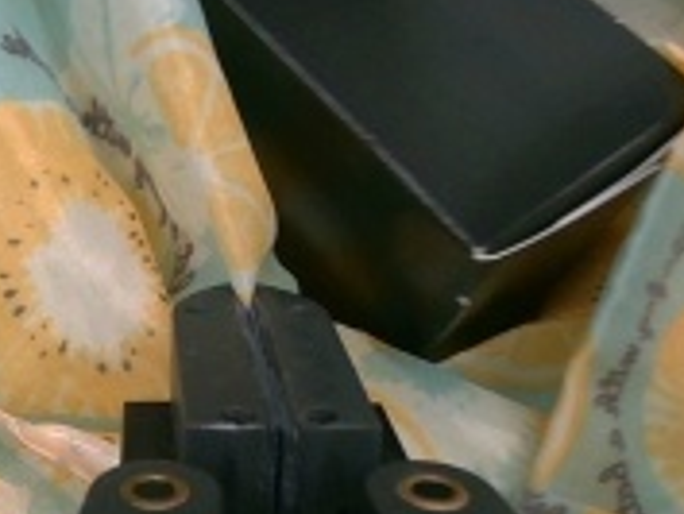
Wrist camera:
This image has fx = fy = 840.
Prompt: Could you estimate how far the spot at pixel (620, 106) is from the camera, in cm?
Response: 12.4 centimetres

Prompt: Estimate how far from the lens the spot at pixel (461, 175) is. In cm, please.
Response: 11.2 centimetres

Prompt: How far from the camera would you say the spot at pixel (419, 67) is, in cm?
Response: 12.0 centimetres

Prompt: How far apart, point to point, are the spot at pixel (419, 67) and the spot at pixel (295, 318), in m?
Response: 0.041 metres

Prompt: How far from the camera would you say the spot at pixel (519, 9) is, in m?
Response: 0.128 metres

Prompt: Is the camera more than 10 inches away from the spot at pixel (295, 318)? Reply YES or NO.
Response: NO

